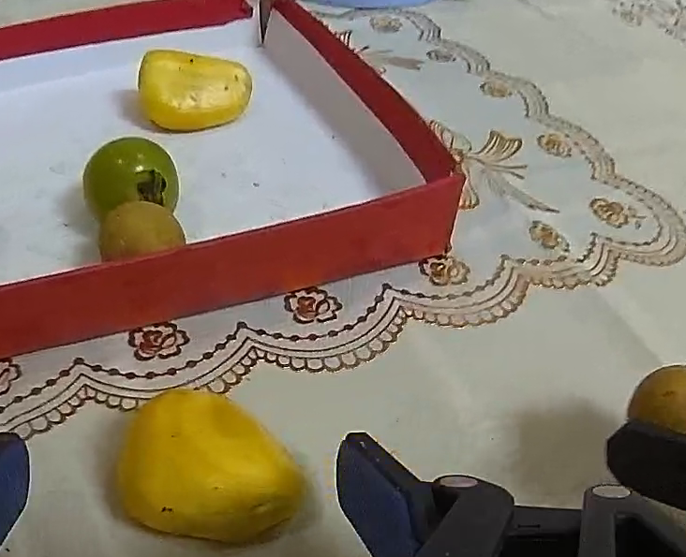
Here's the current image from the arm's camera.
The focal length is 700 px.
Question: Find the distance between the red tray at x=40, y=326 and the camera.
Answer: 19.1 cm

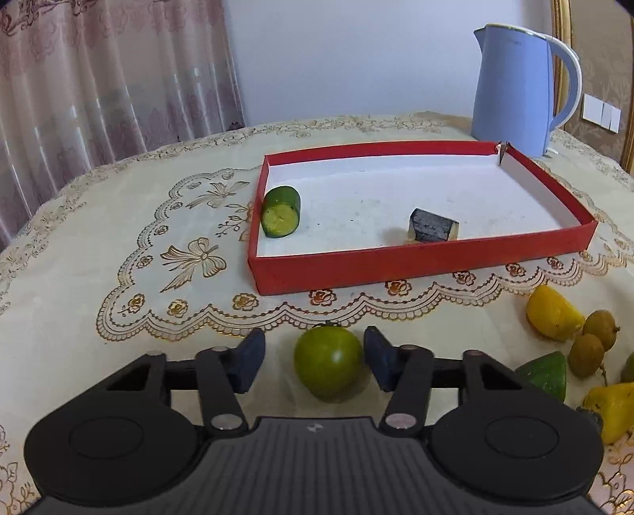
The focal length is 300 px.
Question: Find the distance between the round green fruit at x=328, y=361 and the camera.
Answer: 13.3 cm

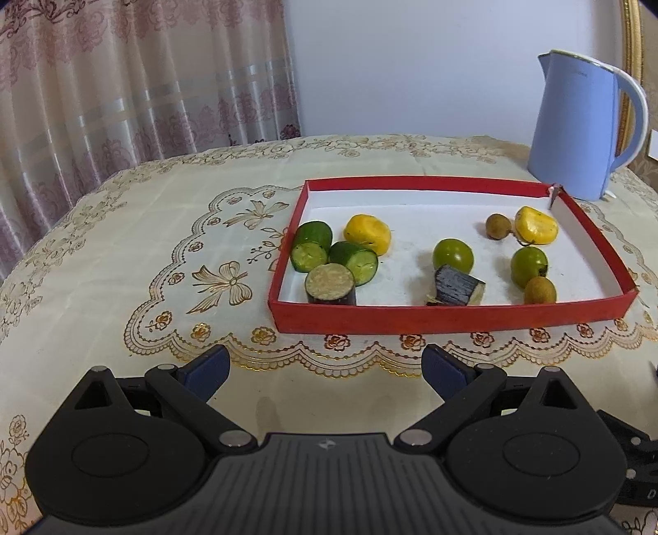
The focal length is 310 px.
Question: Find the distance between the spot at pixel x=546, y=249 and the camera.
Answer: 26.0 cm

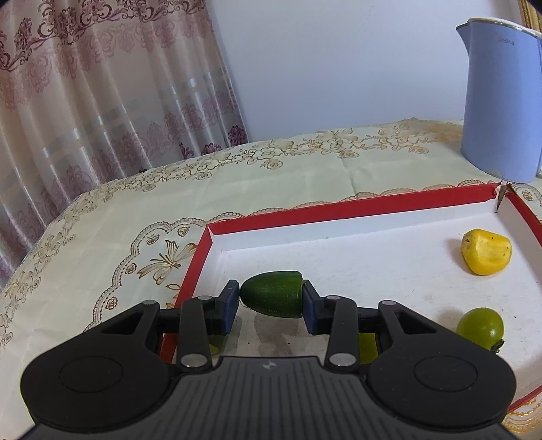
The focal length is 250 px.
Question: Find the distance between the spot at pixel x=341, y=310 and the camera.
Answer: 9.0 cm

